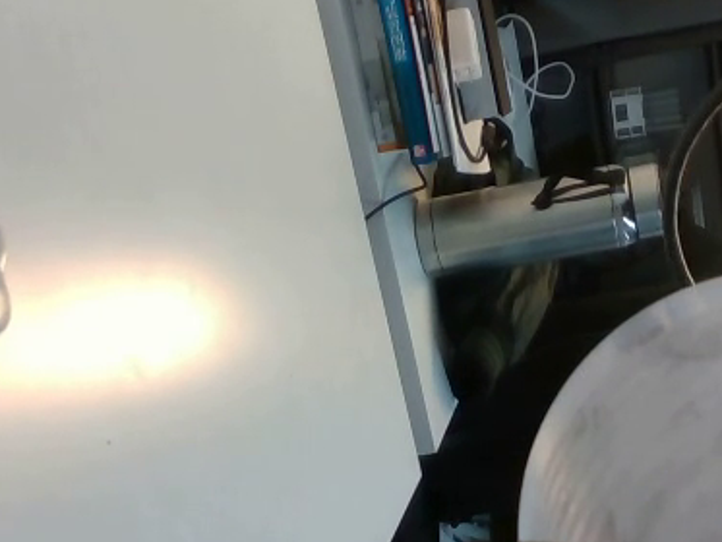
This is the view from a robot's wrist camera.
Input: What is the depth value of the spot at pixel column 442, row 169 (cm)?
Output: around 108.7cm
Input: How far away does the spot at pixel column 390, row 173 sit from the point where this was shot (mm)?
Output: around 1017mm
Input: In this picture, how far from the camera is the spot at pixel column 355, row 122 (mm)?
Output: around 980mm
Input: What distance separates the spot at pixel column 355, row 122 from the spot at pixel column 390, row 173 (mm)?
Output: around 60mm
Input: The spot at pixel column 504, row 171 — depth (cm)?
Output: around 118.6cm
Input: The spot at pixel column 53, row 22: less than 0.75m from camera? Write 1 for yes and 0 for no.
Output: 1
